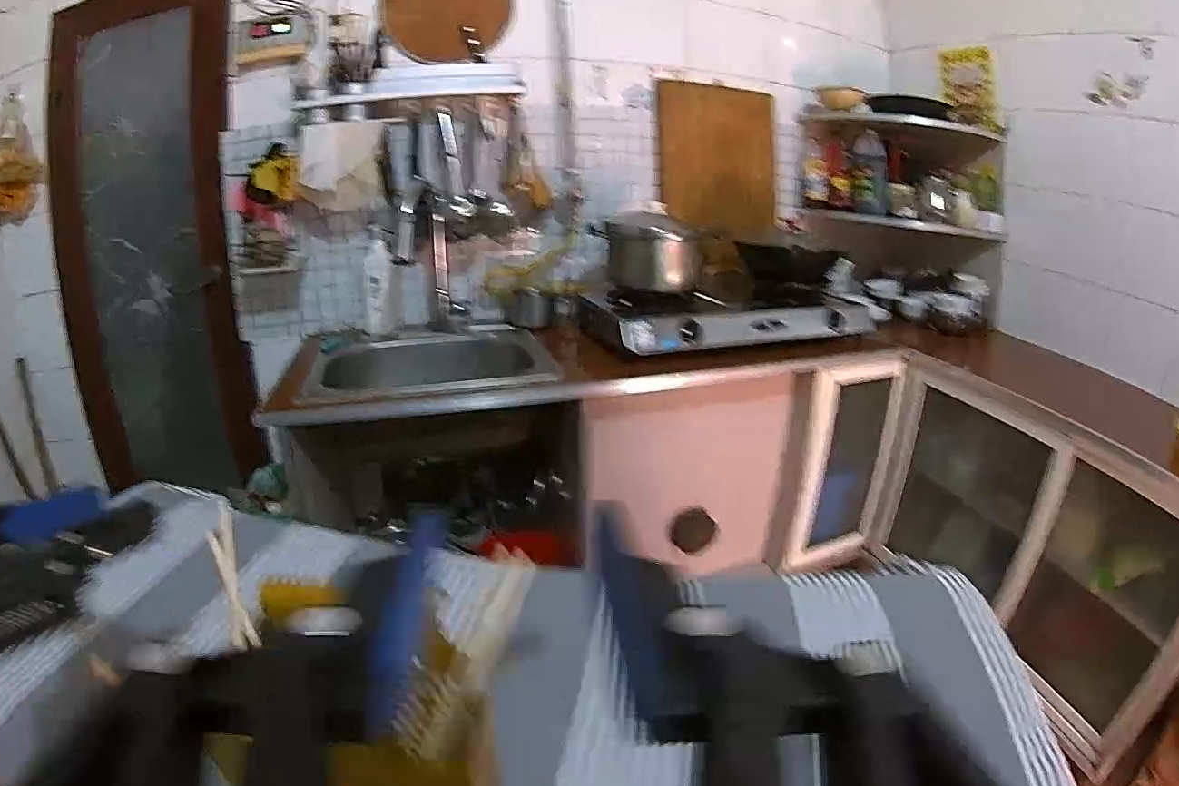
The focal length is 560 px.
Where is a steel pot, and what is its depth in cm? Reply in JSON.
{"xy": [656, 255], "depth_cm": 118.4}
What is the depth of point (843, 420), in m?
1.207
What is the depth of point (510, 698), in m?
0.372
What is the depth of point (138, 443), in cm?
151.9
